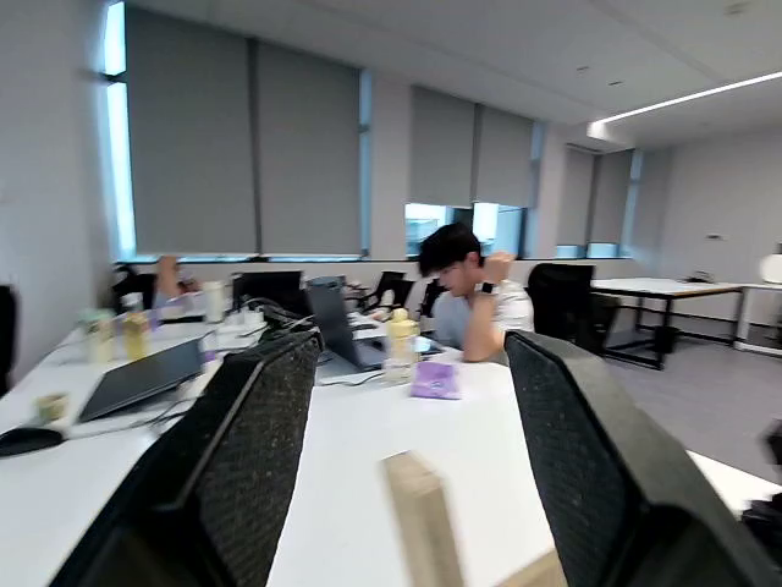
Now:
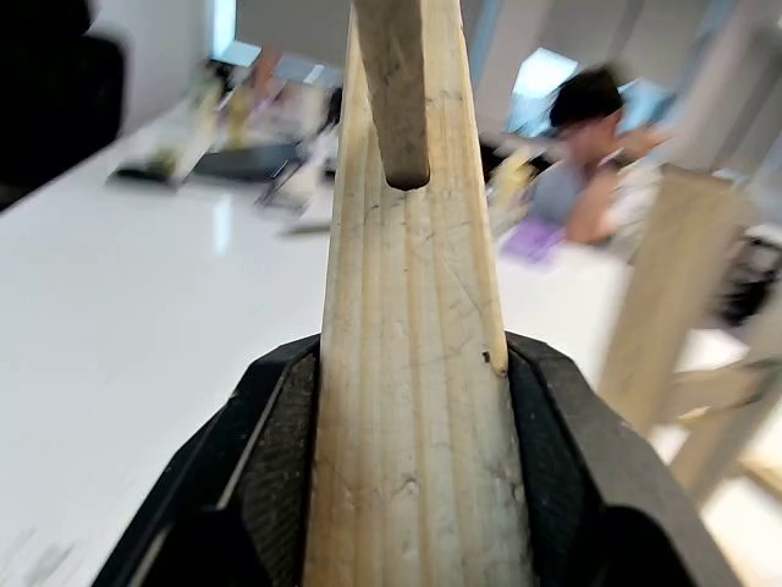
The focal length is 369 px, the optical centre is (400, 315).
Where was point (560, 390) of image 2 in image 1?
on the gripper
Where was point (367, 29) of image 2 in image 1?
moved
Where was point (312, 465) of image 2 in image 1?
moved
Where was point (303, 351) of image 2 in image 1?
on the gripper
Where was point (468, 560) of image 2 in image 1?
out of view
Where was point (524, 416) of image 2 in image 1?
on the gripper
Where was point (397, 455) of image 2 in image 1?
out of view
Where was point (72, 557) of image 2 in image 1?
out of view
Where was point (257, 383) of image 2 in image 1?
on the gripper
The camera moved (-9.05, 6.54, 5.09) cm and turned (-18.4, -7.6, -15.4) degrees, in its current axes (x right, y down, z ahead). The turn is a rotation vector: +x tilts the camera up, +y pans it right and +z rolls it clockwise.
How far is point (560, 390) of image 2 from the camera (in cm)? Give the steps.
In image 1: it moves with the camera, so can't triangulate
Depth ≈ 6.5 cm
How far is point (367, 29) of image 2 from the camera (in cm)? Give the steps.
In image 1: it moved, so can't triangulate
Depth ≈ 6.7 cm
